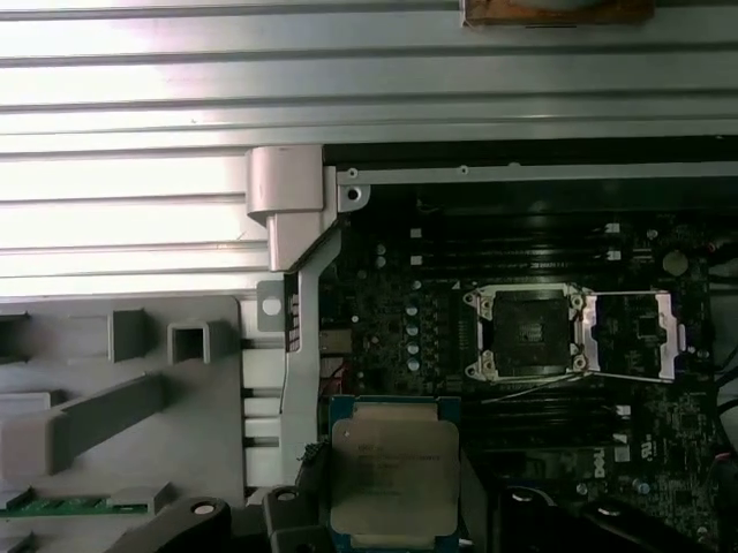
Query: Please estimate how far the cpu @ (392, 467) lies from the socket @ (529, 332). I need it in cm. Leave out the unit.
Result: 23.1
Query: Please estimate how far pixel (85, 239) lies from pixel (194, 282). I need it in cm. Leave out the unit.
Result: 9.8
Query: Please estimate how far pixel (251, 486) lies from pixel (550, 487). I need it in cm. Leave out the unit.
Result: 23.4
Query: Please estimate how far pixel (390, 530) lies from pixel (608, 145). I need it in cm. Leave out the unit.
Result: 18.3
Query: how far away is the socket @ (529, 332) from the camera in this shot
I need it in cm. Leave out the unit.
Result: 34.9
